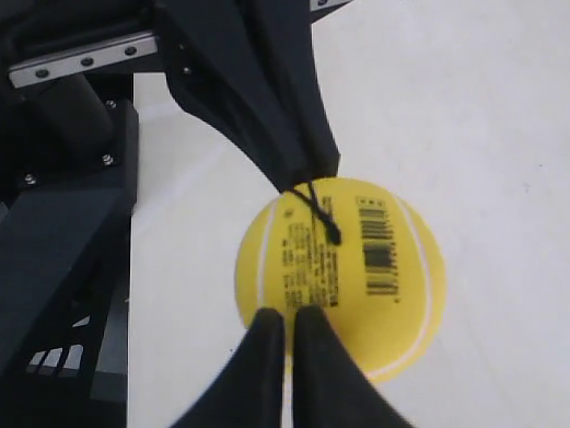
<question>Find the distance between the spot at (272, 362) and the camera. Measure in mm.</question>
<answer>roughly 92 millimetres</answer>
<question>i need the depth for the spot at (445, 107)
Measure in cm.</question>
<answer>roughly 47.9 centimetres</answer>
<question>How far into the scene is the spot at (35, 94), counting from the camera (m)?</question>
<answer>roughly 0.412 metres</answer>
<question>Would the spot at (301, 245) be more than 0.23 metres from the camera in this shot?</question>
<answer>no</answer>
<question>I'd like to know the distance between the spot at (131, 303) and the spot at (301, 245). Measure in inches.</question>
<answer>roughly 13.3 inches</answer>
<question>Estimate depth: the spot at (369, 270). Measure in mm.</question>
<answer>roughly 123 millimetres</answer>
